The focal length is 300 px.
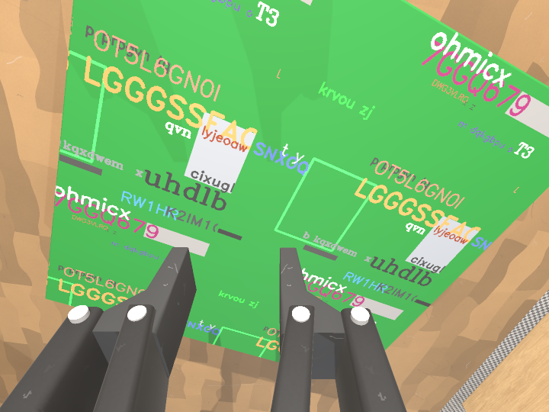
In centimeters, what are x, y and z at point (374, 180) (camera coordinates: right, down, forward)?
(4.5, -1.1, 13.4)

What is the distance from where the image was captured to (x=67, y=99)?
0.383 feet

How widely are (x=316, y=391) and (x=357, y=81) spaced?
0.281m

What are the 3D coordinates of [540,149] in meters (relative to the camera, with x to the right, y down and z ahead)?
(0.113, -0.024, 0.127)

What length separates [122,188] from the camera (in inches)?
5.35

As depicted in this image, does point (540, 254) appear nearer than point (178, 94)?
No

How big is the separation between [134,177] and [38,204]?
0.096 metres

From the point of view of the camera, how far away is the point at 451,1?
0.131m

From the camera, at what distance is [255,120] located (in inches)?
4.75

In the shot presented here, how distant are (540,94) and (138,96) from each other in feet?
0.514

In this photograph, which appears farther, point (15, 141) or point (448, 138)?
point (15, 141)

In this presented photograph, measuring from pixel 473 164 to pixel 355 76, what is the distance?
0.218 ft

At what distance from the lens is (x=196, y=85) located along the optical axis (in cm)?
11.4

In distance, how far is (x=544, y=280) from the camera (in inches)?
8.39

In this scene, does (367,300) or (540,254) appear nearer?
(367,300)

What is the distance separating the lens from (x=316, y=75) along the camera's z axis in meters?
0.112

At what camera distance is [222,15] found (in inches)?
4.05
